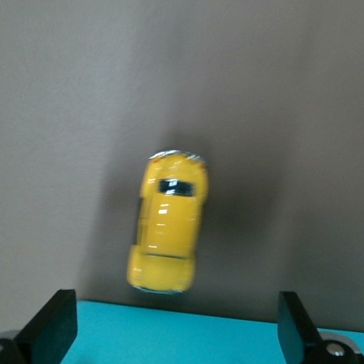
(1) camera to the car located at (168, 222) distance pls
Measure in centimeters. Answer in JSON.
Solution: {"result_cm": 22.8}
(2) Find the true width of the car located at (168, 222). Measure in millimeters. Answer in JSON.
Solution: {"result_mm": 43}
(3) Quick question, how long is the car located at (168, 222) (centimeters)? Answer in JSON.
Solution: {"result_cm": 10.1}
